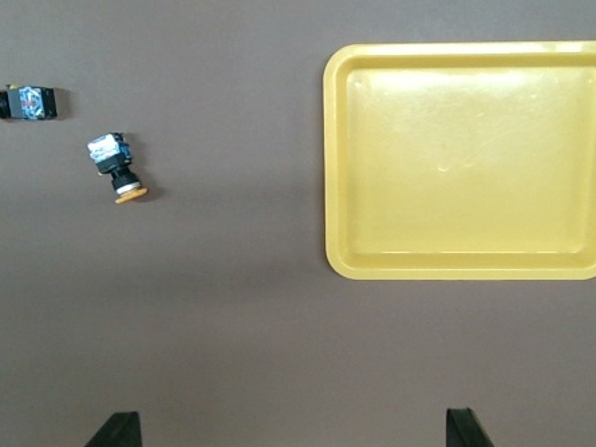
nearer to lens (the point at (354, 23) / the point at (2, 319)): the point at (354, 23)
measured distance the point at (346, 123) to the point at (298, 48): 9.9 cm
the point at (346, 123) camera depth: 59.3 cm
camera depth of the point at (298, 48): 58.3 cm
the point at (225, 18) range from camera: 58.5 cm
